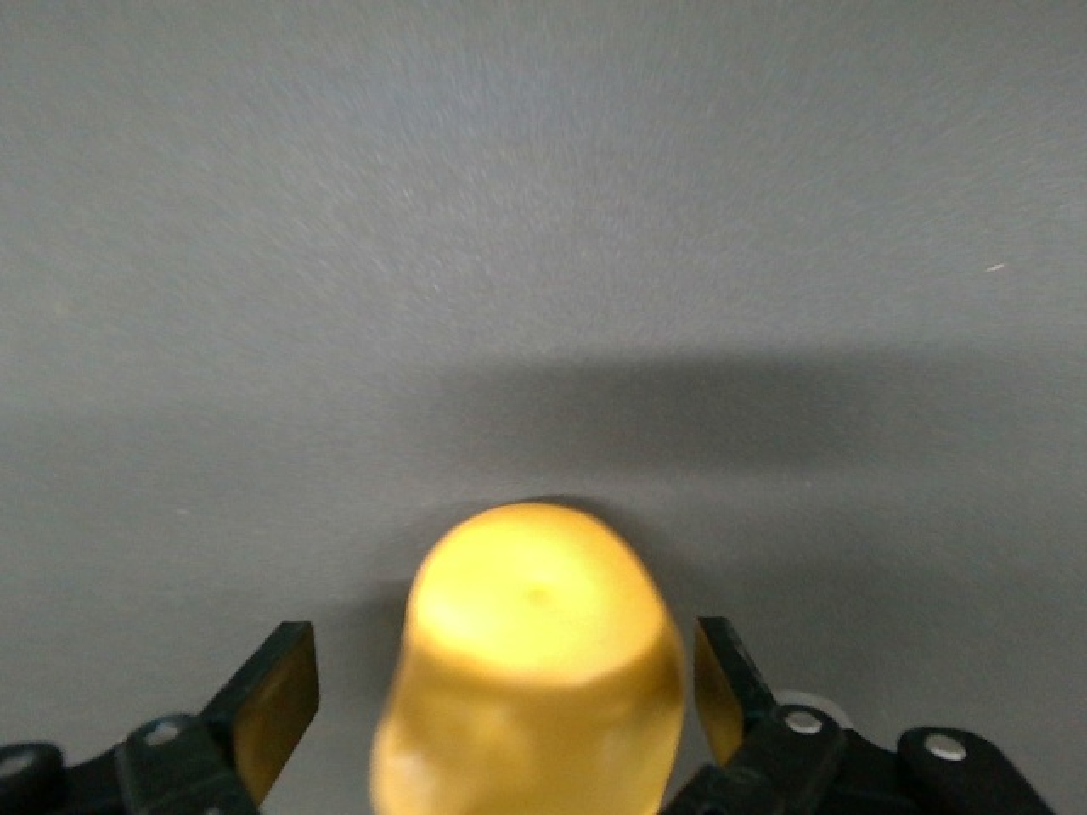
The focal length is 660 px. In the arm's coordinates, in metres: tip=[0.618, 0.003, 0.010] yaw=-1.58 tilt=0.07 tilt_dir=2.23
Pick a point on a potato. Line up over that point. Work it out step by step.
Potato: at (535, 654)
Going straight down, the gripper lands at: (507, 663)
Error right in the image ≈ 0.009 m
Error up in the image ≈ 0.015 m
Image right, in the arm's axes = (cos(yaw), sin(yaw)) = (cos(-1.58), sin(-1.58)) = (-0.009, -1.000)
Image up, in the arm's axes = (-sin(yaw), cos(yaw)) = (1.000, -0.009)
Move = error right * image right + error up * image up = 0.009 * (-0.009, -1.000) + 0.015 * (1.000, -0.009) = (0.015, -0.009) m
New position = tip + move = (0.618, 0.003) + (0.015, -0.009) = (0.633, -0.006) m
Distance to move = sqrt(0.015^2 + (-0.009)^2) = 0.017 m
Lined up already (within 0.02 m)? 0.017 < 0.02, so yes
